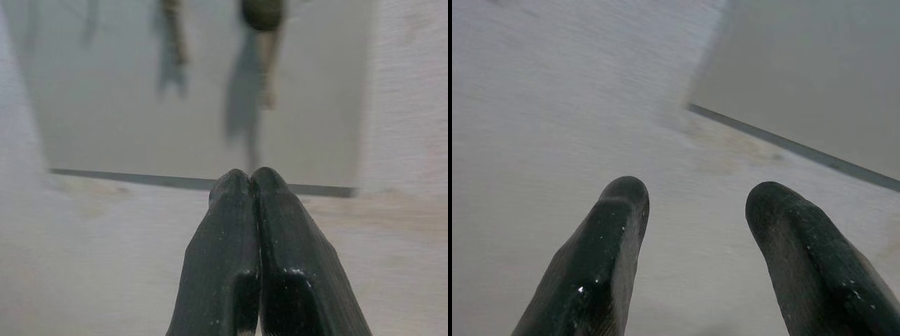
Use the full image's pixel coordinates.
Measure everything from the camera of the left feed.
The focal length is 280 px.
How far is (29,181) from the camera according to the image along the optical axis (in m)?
0.287

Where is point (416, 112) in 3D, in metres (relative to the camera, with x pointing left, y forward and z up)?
(-0.113, 0.164, 0.030)

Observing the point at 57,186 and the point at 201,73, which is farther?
the point at 57,186

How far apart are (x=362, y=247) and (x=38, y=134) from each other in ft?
0.953

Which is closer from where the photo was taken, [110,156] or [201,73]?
[201,73]

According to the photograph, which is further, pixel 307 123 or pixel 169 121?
pixel 169 121

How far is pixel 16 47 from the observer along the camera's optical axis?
228 mm

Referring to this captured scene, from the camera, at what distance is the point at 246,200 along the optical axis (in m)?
0.075

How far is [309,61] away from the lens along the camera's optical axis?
0.541ft

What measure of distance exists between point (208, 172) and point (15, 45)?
0.187 m

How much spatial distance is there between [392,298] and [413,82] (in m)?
0.160

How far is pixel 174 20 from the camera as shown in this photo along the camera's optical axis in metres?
0.178

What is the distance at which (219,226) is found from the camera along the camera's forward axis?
0.215 ft

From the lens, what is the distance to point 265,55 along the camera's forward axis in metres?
0.169

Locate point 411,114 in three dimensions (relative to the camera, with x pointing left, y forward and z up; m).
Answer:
(-0.111, 0.165, 0.029)

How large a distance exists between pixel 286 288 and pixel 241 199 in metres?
0.024

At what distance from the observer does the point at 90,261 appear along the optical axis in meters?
0.302
